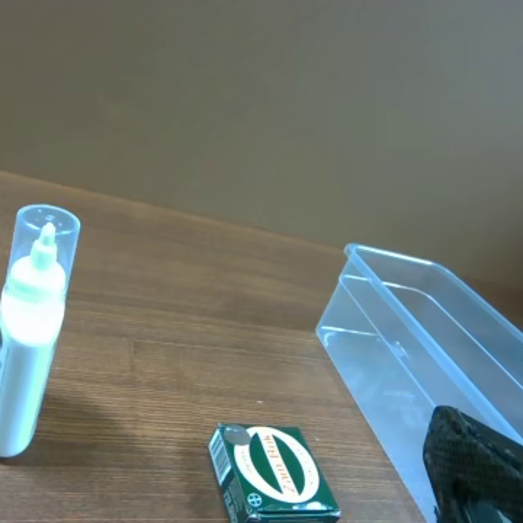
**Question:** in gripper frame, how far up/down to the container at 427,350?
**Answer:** down 13.7 centimetres

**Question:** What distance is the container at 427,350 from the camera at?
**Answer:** 34.4 centimetres

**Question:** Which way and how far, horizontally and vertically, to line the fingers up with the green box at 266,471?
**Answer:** right 3.9 centimetres, then down 16.3 centimetres

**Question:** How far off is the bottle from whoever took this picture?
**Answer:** 21.9 centimetres

